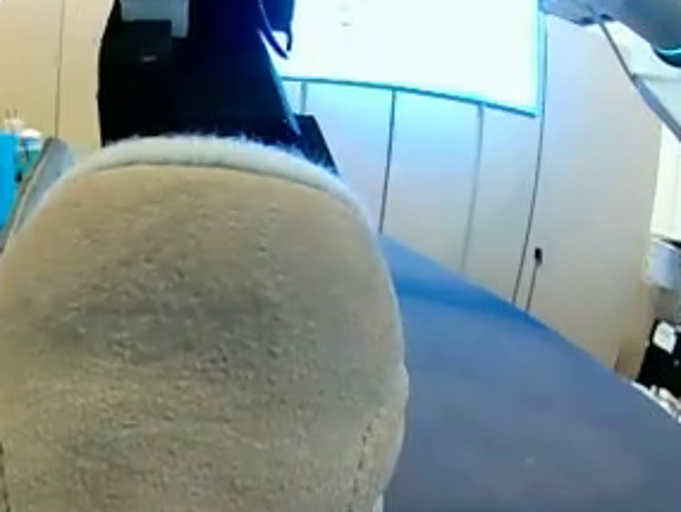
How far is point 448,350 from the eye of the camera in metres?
0.380

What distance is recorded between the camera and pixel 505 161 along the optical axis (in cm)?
242.6

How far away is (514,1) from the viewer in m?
1.593

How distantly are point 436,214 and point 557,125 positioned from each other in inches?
34.04

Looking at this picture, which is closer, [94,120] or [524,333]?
[524,333]

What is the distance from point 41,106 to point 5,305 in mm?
2622

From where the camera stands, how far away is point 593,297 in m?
2.580

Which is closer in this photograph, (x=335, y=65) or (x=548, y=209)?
(x=335, y=65)

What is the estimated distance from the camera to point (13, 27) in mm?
2051

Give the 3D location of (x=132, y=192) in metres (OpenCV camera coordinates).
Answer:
(-0.029, -0.010, 0.068)

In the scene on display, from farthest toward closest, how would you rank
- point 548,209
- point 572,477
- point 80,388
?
1. point 548,209
2. point 572,477
3. point 80,388

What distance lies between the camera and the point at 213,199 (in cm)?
7.2

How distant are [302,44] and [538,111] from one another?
0.882 meters

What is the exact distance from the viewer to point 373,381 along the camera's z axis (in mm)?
82

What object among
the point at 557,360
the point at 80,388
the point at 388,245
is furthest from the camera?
the point at 388,245

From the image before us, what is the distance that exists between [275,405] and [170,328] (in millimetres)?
19

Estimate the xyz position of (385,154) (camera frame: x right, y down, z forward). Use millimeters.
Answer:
(226, -463, 2299)

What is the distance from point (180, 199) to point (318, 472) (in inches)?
1.84

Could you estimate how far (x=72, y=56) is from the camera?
2129 mm

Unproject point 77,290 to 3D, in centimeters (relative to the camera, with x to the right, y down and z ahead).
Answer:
(-3.6, 0.4, 6.4)

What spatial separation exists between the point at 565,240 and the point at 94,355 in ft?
9.002

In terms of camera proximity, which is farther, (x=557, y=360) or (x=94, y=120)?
(x=94, y=120)

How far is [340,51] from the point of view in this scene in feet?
5.846
